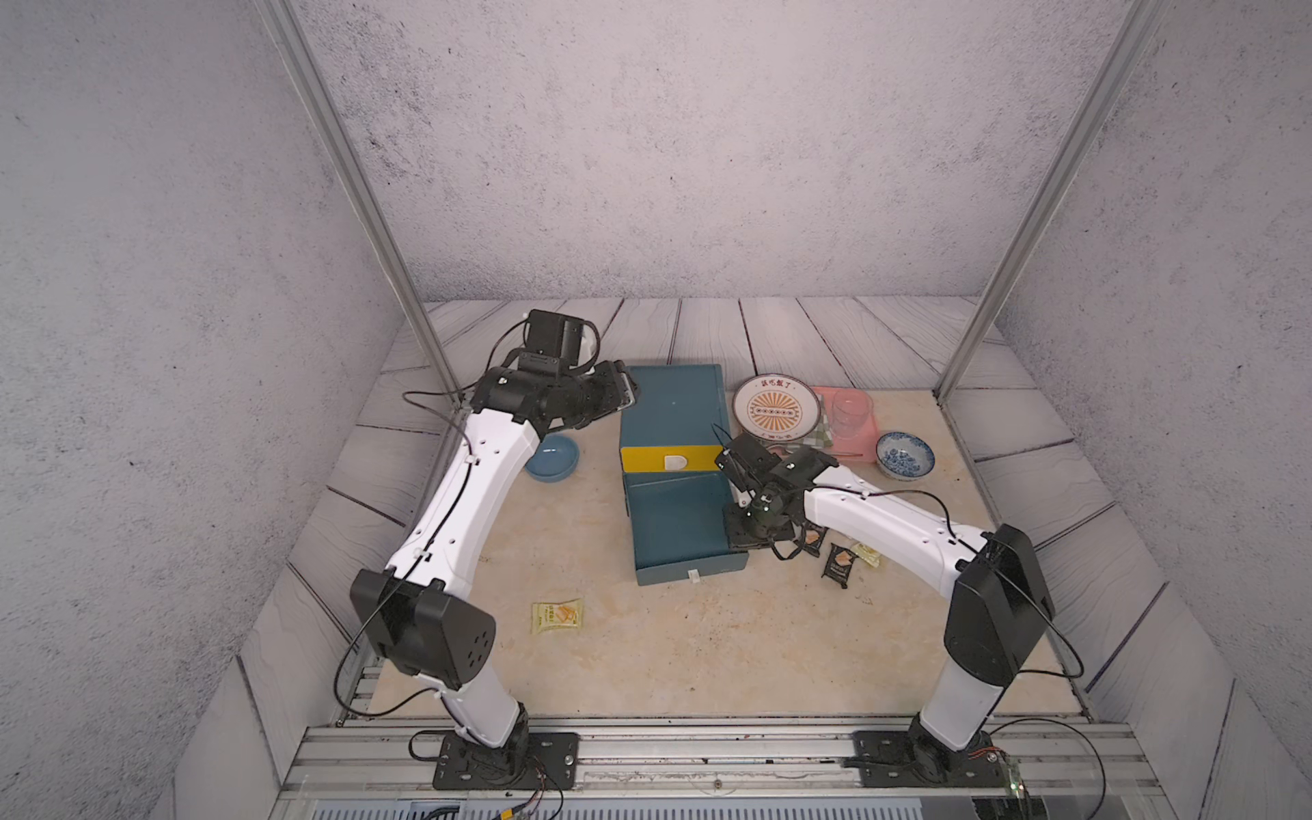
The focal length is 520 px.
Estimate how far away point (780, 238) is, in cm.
98.1
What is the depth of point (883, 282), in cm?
105.3
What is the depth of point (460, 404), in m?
1.25
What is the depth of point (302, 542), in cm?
75.7
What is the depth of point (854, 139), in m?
0.85
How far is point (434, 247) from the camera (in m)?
0.99
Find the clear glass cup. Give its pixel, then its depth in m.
(851, 408), 1.145 m
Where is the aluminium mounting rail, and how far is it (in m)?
(619, 759), 0.761 m
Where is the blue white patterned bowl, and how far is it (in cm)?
(903, 456), 108.9 cm
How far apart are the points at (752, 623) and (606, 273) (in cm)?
71.8
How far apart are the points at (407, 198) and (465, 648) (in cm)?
80.9
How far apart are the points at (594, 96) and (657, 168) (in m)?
0.14
